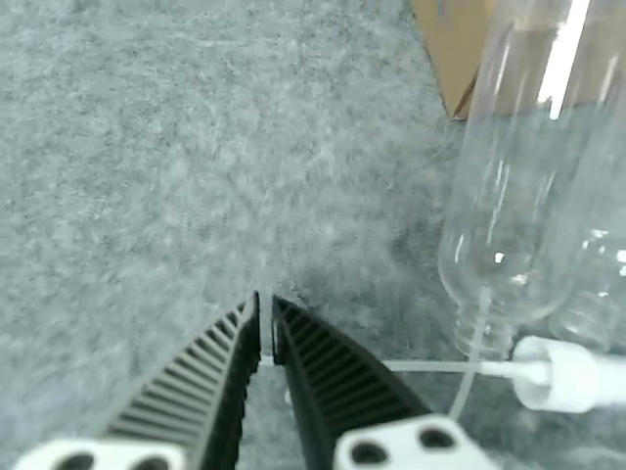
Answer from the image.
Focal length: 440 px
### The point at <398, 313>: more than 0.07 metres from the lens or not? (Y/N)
Y

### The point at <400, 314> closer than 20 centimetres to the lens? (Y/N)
Y

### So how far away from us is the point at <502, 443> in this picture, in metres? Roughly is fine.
roughly 0.14 metres

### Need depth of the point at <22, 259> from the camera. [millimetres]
roughly 159 millimetres

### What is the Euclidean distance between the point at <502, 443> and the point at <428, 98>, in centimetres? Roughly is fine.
roughly 12 centimetres

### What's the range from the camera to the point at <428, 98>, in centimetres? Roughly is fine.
roughly 17 centimetres

